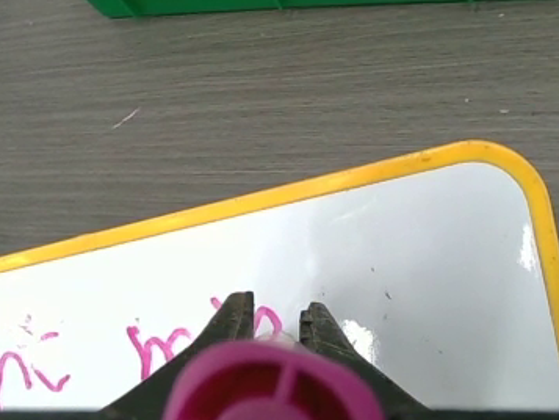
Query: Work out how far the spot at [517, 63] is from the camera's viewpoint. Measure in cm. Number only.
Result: 33.3
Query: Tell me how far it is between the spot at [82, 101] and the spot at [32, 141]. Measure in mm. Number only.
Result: 50
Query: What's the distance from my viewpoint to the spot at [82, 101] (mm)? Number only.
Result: 468
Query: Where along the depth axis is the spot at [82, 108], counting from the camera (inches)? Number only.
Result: 18.2
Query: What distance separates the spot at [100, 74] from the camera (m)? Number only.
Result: 0.470
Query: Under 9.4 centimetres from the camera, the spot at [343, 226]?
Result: no
